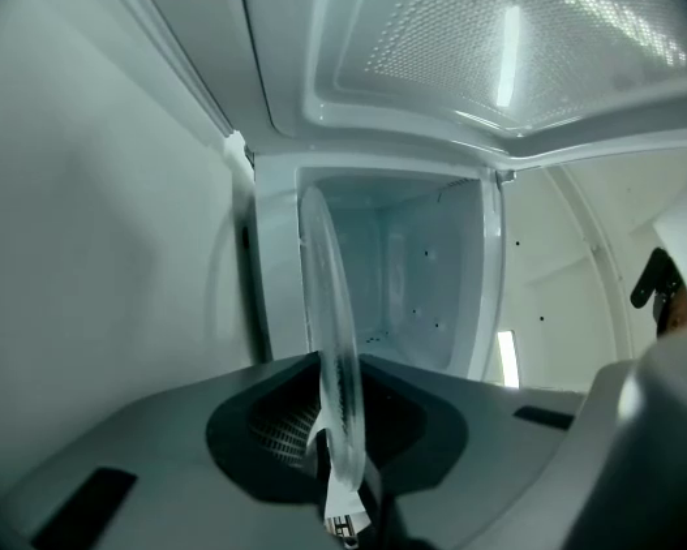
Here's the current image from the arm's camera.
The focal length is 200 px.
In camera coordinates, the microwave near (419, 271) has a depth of 32 centimetres.
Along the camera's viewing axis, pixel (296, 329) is 14 centimetres out.
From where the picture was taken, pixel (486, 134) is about 9 centimetres away.
